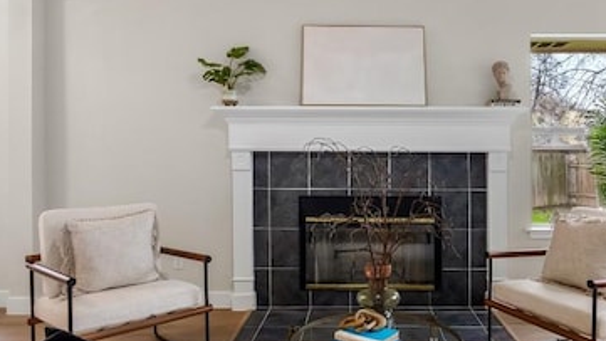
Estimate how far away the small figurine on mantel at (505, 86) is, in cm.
410.9
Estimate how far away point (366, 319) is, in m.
2.371
